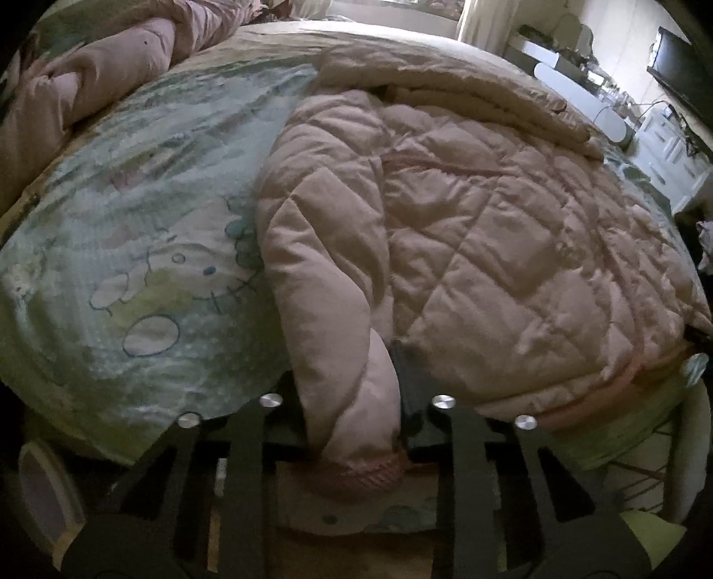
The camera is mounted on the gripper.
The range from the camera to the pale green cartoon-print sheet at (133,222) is 161 mm.
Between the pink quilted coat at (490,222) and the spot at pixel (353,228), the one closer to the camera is the spot at pixel (353,228).
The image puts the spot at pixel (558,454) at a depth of 47 mm.
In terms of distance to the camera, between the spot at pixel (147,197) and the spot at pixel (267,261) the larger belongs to the spot at pixel (147,197).
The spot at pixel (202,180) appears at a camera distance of 189 mm.
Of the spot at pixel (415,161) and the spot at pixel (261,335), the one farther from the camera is the spot at pixel (415,161).
